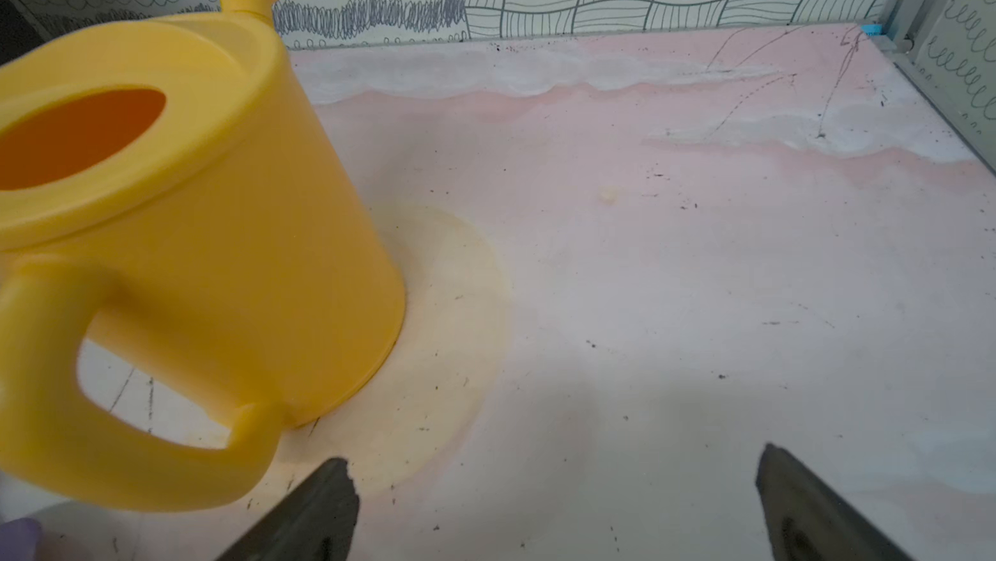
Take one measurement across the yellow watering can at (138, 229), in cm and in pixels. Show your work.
Actual size ≈ 14.5 cm
Endpoints: (70, 33), (232, 499)
Size in the image = sqrt((232 - 70)^2 + (499 - 33)^2) = 493 px
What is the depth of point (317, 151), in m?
0.14
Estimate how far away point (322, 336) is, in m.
0.16
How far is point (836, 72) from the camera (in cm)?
31.7
